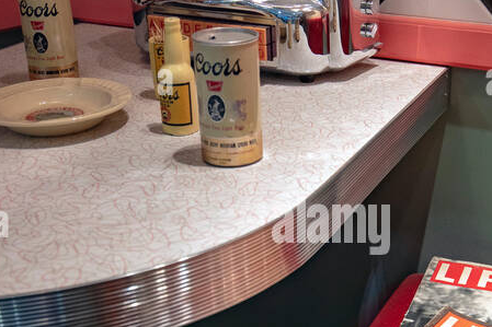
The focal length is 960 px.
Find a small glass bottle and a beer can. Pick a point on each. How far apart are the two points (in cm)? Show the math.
Small glass bottle: at (175, 83), depth ≈ 90.4 cm
Beer can: at (229, 94), depth ≈ 81.8 cm
Gap in the image plane ≈ 6.4 cm
Depth gap = 90.4 − 81.8 = 8.6 cm
Distance = √(gap in the image plane² + depth gap²) = √(6.4² + 8.6²) = 10.7 cm
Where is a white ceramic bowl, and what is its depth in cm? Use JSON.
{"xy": [52, 104], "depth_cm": 98.6}
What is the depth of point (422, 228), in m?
1.251
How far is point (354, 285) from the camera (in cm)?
133.8
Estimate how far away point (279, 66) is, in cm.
106.9
